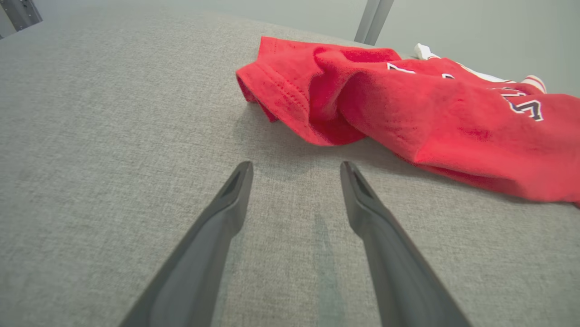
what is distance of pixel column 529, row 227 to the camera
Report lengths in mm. Looks like 148 mm.
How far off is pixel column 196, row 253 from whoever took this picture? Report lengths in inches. The camera is 2.5 in from pixel column 196, row 253.
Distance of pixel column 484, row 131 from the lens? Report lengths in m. That's 0.163 m.
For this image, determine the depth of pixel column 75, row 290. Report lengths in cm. Roughly 9.4 cm from the viewpoint.
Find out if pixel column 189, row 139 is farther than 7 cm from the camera yes
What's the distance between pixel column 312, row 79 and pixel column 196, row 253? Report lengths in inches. Looks like 3.7 in.
